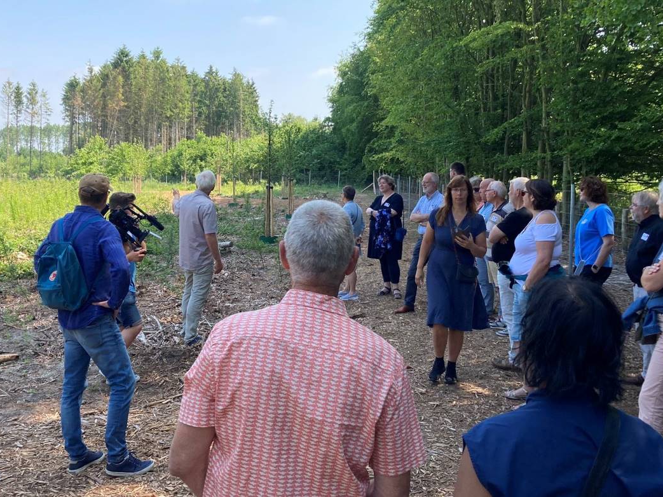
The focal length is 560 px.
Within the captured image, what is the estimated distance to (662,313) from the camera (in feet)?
11.5

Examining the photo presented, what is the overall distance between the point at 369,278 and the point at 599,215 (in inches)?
231

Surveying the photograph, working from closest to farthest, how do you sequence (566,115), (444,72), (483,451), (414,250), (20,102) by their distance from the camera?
(483,451) → (414,250) → (566,115) → (444,72) → (20,102)

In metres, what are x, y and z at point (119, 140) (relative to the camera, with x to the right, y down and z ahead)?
(-25.11, -12.74, 65.78)

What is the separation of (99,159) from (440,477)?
1719 inches

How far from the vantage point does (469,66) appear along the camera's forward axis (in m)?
17.5

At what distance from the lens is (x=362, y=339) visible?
1659 millimetres

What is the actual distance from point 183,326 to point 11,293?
4.25m

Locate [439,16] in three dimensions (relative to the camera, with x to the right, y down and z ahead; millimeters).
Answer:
(3695, -7941, 19372)

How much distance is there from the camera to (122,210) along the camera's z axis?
5.15 m

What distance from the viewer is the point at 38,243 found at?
12999 mm

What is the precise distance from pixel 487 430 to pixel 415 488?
2540mm

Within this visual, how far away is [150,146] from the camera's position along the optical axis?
67.7 meters

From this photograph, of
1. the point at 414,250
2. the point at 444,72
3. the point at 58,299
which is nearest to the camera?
the point at 58,299

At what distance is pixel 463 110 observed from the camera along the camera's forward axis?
17695mm

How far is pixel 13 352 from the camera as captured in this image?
6657mm

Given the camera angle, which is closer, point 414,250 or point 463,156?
point 414,250

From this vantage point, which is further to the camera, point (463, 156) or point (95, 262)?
point (463, 156)

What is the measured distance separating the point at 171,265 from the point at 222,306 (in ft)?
10.5

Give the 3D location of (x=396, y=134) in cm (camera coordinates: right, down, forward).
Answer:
(270, -472, 2332)

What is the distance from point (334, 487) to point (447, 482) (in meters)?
2.49

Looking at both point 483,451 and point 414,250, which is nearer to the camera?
point 483,451

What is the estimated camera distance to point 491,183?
7.06 metres
